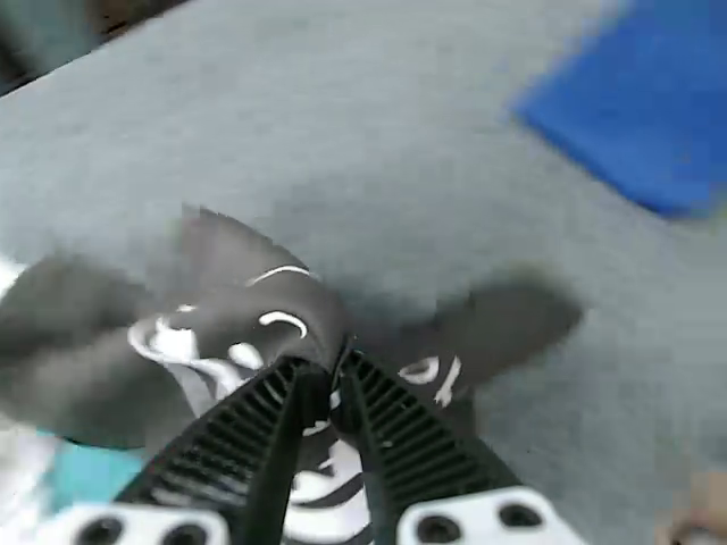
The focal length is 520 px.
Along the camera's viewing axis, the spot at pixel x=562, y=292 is 33.6 centimeters out.
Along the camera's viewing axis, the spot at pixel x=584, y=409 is 31.1 centimeters out.
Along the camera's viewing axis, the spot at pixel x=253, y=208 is 37.4 centimeters out.
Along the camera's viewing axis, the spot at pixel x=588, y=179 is 36.2 centimeters out.
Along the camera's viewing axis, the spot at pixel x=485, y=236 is 35.4 centimeters out.
